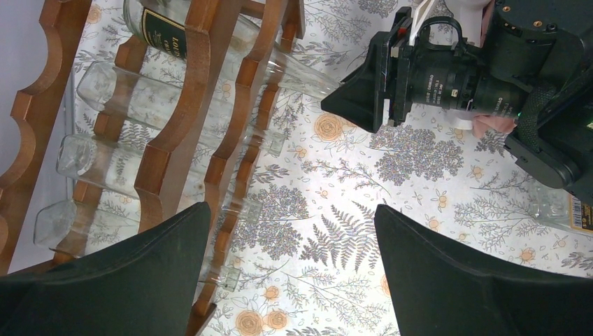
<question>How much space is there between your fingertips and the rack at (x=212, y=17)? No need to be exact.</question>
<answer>The gap is 12 centimetres.</answer>
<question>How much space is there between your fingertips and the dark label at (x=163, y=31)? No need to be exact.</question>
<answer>The gap is 29 centimetres.</answer>
